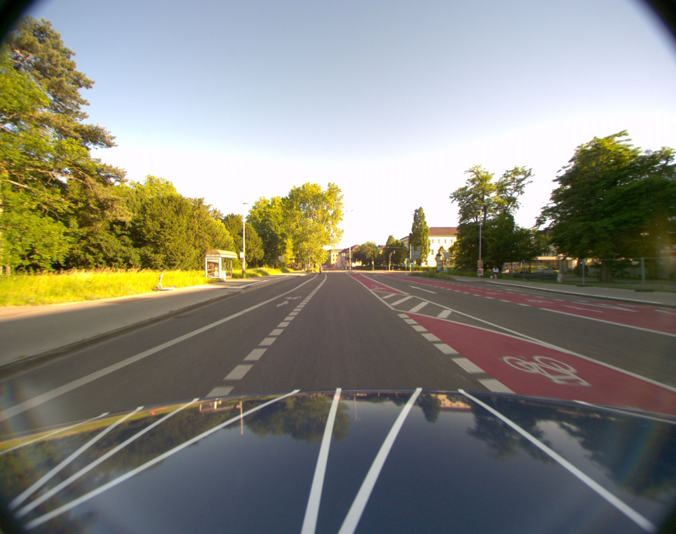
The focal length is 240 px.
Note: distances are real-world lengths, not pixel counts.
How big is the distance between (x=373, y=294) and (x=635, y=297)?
13906 millimetres

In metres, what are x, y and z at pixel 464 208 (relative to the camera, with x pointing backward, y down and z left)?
(-40.94, -10.58, -21.60)

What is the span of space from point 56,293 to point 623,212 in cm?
4078

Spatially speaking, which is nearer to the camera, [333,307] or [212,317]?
[212,317]

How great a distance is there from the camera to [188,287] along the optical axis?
16.2m

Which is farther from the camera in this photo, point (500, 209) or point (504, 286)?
point (500, 209)

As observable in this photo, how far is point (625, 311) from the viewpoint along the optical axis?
9.12m

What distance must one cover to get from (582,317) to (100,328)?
1404 centimetres

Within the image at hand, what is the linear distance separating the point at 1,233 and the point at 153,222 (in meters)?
31.5

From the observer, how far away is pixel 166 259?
42.2 meters

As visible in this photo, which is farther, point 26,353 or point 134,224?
point 134,224

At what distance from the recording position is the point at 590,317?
24.9 ft

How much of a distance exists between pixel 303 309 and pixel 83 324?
20.8 ft

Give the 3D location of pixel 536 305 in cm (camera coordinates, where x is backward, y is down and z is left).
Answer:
(-1004, 150, -834)

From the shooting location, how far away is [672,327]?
6.49 metres

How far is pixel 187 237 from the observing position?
4688 centimetres

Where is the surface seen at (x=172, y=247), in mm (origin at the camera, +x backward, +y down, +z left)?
(-41648, -3910, 29307)

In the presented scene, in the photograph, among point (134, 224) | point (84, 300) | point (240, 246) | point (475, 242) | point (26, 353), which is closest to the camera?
point (26, 353)

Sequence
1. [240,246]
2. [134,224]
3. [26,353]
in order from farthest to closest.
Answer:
1. [240,246]
2. [134,224]
3. [26,353]

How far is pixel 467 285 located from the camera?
21.3 m

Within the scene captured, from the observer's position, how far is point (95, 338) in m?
5.45

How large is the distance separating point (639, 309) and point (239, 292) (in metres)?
18.8

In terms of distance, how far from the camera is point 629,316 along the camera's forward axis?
7949 mm
